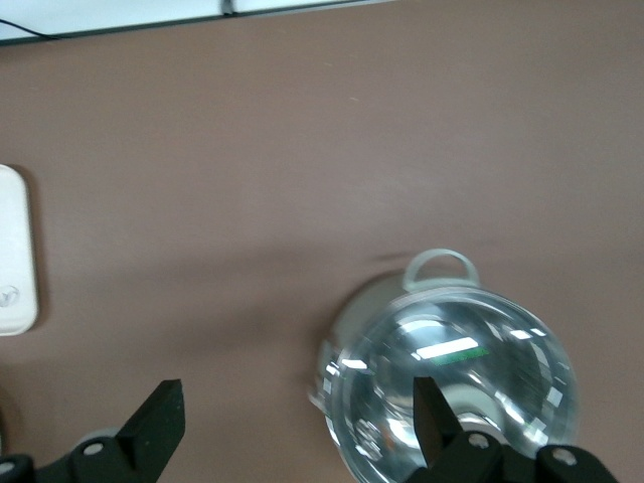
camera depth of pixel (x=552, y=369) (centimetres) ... 39.3
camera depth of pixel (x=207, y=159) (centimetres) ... 50.4
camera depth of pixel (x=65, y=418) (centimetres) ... 51.8
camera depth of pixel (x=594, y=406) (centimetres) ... 51.8
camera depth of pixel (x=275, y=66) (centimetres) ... 50.0
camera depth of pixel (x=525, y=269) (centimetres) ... 51.0
